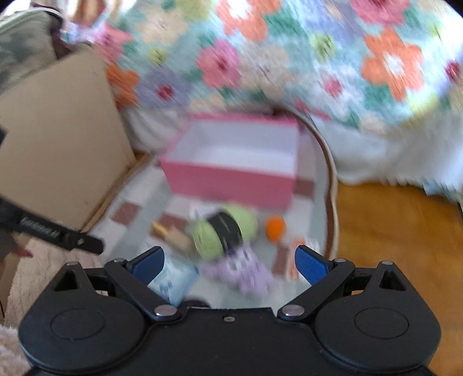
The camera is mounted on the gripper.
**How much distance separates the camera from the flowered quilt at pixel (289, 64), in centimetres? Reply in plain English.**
The estimated depth of the flowered quilt at pixel (289, 64) from the camera is 38.0 cm.

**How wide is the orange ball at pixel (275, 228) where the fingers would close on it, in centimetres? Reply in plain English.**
For the orange ball at pixel (275, 228), the width is 3.9 cm.

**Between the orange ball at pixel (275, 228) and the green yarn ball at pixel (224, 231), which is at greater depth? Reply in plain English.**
Of the pair the orange ball at pixel (275, 228) and the green yarn ball at pixel (224, 231), the one farther out is the orange ball.

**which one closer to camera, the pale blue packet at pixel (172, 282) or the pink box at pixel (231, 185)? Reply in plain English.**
Of the pale blue packet at pixel (172, 282) and the pink box at pixel (231, 185), the camera is closer to the pale blue packet.

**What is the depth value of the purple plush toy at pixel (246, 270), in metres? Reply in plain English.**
Looking through the camera, the purple plush toy at pixel (246, 270) is about 0.336 m away.

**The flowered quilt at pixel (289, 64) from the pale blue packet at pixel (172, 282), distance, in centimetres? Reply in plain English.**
Going straight from the flowered quilt at pixel (289, 64) to the pale blue packet at pixel (172, 282) covers 49.0 cm.

